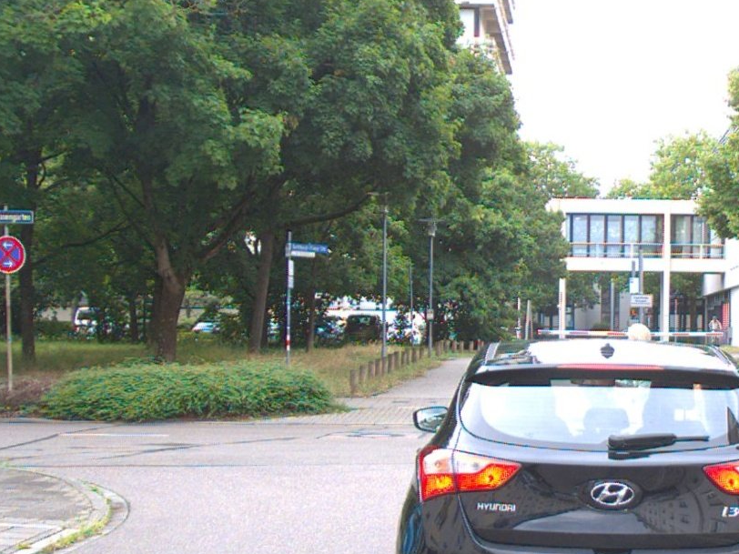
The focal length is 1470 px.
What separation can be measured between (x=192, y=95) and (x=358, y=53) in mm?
3580

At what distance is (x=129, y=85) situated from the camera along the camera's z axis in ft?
110

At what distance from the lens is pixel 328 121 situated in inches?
1192

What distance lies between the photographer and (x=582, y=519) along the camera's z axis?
18.3 feet

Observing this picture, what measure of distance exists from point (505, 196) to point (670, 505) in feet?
178

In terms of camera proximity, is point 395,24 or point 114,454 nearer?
point 114,454

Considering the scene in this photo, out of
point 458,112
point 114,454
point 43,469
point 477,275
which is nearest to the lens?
point 43,469

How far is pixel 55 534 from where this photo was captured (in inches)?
457

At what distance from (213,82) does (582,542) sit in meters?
23.8

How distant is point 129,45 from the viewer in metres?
28.9

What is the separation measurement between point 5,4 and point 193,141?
4.18 meters

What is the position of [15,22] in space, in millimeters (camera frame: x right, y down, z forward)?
(-6025, -4180, 26703)

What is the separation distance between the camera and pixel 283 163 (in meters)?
34.7

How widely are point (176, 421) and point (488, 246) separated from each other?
35.1 meters

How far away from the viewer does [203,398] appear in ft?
83.4

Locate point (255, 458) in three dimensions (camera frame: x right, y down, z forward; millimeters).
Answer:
(-1351, 2081, 17883)

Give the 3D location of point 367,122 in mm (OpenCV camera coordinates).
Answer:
(-34, -2988, 30284)

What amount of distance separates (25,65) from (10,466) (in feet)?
42.1

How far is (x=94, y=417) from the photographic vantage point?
25.5m

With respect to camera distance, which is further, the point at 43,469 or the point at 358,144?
the point at 358,144

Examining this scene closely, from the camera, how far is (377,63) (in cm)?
2987

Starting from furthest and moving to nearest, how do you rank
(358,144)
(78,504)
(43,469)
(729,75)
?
(729,75)
(358,144)
(43,469)
(78,504)

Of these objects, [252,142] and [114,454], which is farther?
[252,142]
